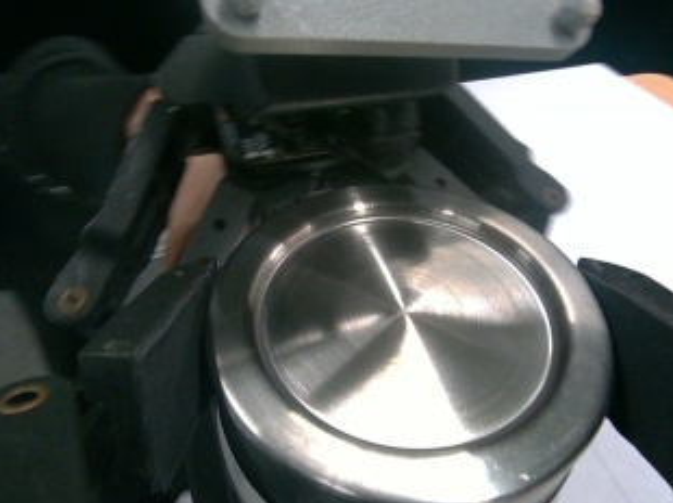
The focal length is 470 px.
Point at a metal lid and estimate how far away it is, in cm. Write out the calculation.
Pixel: (413, 345)
Edges: (216, 352), (608, 352)
Apparent span = 608 − 216 = 392 px
Actual span ≈ 6.1 cm
Depth = focal length × actual span ÷ apparent span = 470 × 6.1 ÷ 392 = 7.3 cm
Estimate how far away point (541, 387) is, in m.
0.070
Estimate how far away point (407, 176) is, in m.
0.128
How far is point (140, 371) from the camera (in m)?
0.060
